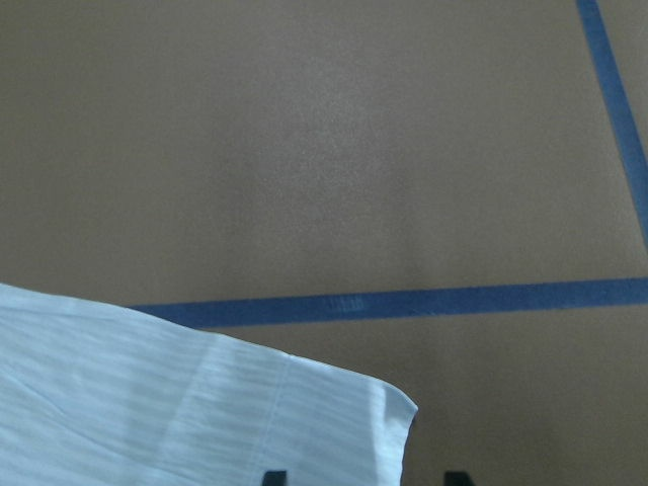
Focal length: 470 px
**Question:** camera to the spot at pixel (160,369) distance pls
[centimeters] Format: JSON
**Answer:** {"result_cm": 17.0}

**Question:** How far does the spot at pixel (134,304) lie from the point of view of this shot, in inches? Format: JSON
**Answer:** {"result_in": 7.1}

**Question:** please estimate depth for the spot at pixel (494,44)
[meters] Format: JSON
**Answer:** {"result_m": 0.217}

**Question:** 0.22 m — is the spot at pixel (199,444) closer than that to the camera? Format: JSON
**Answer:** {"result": true}

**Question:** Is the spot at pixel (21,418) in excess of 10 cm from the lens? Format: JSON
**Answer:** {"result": true}

